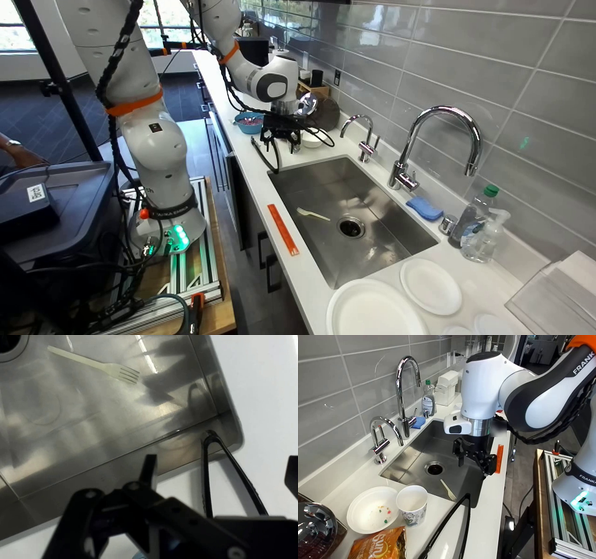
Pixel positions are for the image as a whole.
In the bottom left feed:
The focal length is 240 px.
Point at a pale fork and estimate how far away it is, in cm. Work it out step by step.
Pixel: (96, 364)
Edge pixels: (47, 348), (138, 378)
Span in the image = sqrt((138 - 47)^2 + (378 - 348)^2) = 96 px
Physical span: about 15.5 cm
Depth = focal length * physical span / span in the image = 240 * 15.5 / 96 = 38.8 cm
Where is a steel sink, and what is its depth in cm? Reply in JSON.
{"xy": [63, 405], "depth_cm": 42.8}
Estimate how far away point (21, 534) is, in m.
0.311
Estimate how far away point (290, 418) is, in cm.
27.2
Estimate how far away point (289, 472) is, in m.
0.156
